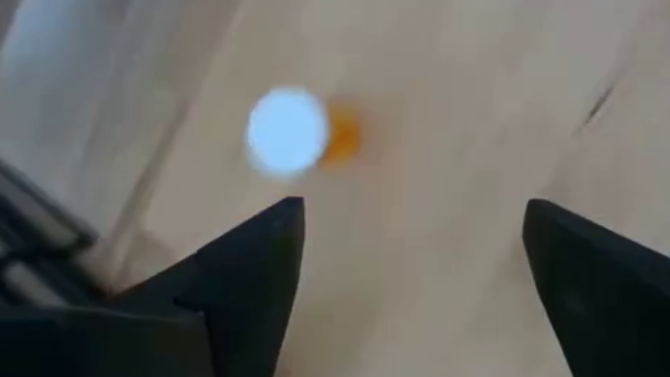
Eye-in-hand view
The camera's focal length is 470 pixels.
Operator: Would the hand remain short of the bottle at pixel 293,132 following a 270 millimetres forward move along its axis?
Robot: nope
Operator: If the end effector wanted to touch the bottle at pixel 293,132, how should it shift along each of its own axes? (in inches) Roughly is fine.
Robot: You'd move 2 inches to the left, 1 inch down and 5 inches forward.
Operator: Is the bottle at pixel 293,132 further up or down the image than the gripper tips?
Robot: In the image, the bottle at pixel 293,132 appears further up.
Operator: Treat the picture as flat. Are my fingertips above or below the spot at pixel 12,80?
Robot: The fingertips appear below the spot at pixel 12,80 in the picture.
